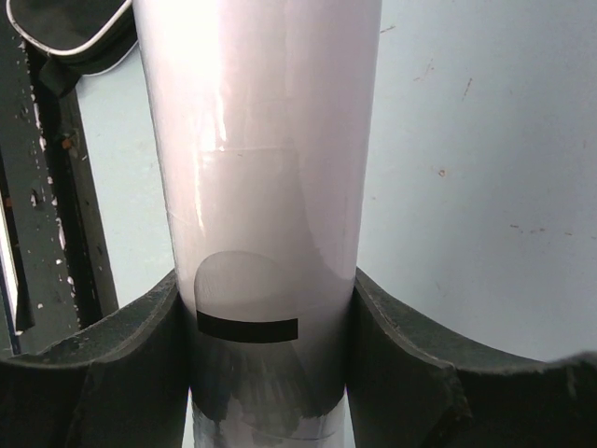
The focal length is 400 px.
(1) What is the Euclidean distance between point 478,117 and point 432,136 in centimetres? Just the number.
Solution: 3.2
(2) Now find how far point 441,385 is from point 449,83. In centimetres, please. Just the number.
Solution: 25.5
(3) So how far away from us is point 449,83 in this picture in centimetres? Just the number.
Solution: 27.3
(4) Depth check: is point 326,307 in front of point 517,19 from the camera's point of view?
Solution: Yep
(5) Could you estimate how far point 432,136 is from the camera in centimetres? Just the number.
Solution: 27.4
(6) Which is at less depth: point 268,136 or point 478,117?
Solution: point 268,136
